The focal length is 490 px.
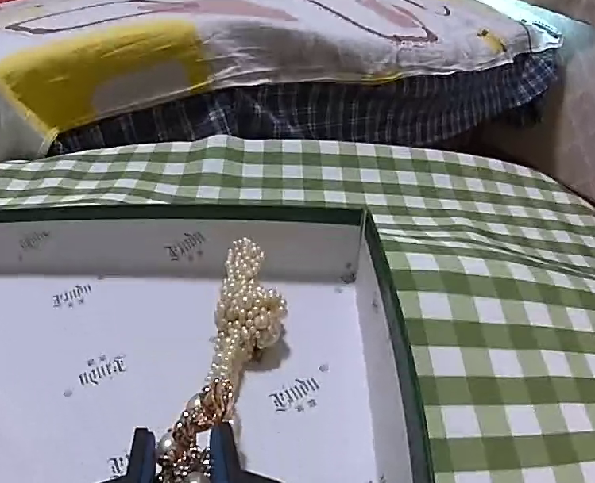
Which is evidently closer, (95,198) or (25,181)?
(95,198)

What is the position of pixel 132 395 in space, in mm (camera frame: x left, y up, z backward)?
(58, -55, -160)

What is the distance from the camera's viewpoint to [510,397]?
0.589 feet

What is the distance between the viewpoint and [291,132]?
623 mm

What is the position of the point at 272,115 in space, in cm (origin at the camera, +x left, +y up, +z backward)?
(2.6, 15.5, -58.3)

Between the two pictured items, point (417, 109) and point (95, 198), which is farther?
point (417, 109)

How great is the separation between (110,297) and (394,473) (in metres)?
0.14

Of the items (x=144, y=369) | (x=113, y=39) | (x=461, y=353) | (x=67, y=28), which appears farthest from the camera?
(x=67, y=28)

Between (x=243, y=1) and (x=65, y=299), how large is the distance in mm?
648

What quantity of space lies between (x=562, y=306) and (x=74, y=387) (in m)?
0.24

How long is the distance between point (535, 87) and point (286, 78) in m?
0.90

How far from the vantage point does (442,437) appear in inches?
6.39

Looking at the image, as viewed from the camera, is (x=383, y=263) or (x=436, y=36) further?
(x=436, y=36)

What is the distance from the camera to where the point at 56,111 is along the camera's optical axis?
40.2cm

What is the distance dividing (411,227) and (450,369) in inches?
5.12

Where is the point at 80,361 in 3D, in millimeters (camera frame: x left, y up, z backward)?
(83, -46, -170)

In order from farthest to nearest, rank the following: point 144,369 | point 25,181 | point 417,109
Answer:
point 417,109, point 25,181, point 144,369

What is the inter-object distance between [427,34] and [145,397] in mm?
907

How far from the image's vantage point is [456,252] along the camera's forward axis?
25.1 cm

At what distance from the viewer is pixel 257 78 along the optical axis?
0.55 m

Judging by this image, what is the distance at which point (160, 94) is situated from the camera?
0.47 meters

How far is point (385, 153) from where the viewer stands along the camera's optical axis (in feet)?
1.26

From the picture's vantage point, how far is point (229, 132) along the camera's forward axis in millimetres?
534
